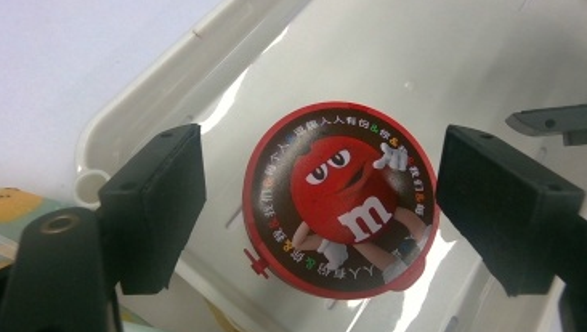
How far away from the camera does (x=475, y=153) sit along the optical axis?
87 millimetres

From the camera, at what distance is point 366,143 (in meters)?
0.12

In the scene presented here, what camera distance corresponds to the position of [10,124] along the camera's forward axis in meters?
0.19

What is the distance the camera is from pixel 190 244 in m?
0.18

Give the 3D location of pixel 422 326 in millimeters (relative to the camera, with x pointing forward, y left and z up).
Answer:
(175, -65, -81)

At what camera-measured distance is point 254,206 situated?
0.11 m

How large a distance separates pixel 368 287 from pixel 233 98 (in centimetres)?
13.5

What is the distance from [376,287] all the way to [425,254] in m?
0.02

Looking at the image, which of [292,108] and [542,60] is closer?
[292,108]

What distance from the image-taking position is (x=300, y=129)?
0.12 m

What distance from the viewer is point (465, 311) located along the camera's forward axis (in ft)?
0.59

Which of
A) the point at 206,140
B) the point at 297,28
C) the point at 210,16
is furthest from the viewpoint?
the point at 297,28

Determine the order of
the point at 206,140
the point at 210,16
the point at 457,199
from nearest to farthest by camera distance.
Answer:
1. the point at 457,199
2. the point at 210,16
3. the point at 206,140

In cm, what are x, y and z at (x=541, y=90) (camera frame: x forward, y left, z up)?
(22.3, -16.3, 5.0)

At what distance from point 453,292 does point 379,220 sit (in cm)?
10.4

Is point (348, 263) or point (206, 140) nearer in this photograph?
point (348, 263)

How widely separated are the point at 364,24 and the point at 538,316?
19.0cm

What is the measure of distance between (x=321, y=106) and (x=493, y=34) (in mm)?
184

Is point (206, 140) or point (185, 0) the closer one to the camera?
point (206, 140)

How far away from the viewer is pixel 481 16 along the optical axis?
9.36 inches

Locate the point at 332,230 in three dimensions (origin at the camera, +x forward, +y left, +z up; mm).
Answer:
(107, -12, -20)

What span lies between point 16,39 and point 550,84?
0.33 meters

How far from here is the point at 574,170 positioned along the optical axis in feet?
0.66
